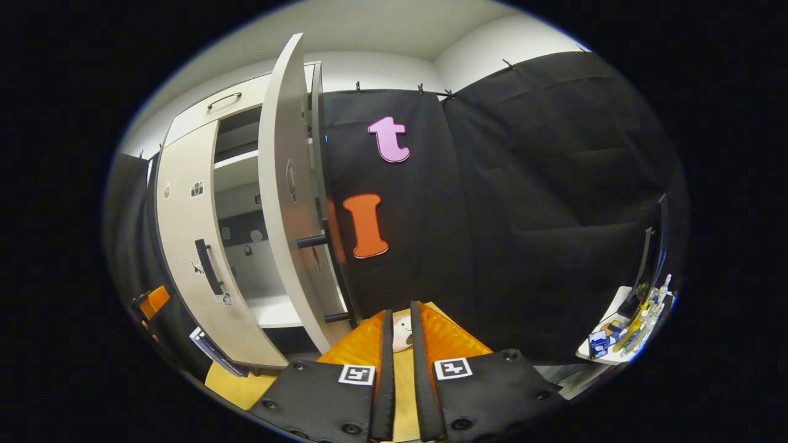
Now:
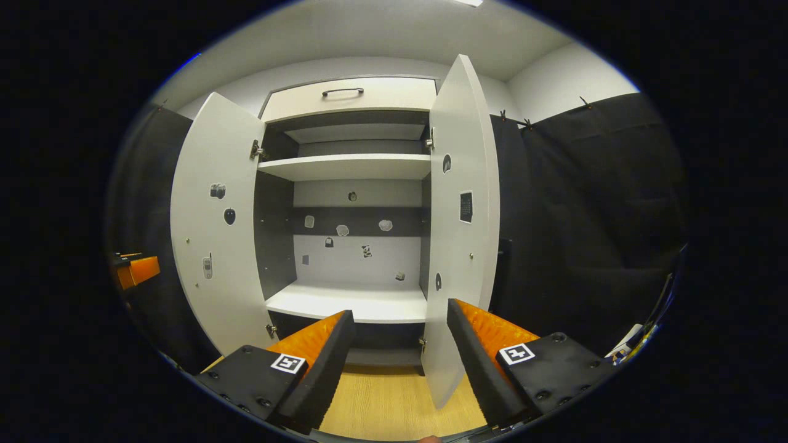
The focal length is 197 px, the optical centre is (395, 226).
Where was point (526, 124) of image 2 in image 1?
[447, 95]
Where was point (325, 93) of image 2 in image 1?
[210, 106]
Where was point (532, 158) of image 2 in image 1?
[455, 127]
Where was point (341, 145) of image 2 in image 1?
[241, 150]
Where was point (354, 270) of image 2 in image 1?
[279, 274]
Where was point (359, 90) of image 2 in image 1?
[238, 94]
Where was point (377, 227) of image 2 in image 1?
hidden
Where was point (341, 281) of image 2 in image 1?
[270, 287]
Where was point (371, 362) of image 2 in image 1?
hidden
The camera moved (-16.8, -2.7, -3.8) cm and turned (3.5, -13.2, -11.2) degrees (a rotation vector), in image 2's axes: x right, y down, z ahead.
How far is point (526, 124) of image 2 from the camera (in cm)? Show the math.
In image 1: (447, 95)
Lens distortion: too large to triangulate
Estimated depth ≈ 103.0 cm
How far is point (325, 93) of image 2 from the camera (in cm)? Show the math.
In image 1: (210, 106)
Lens distortion: too large to triangulate
Estimated depth ≈ 40.7 cm
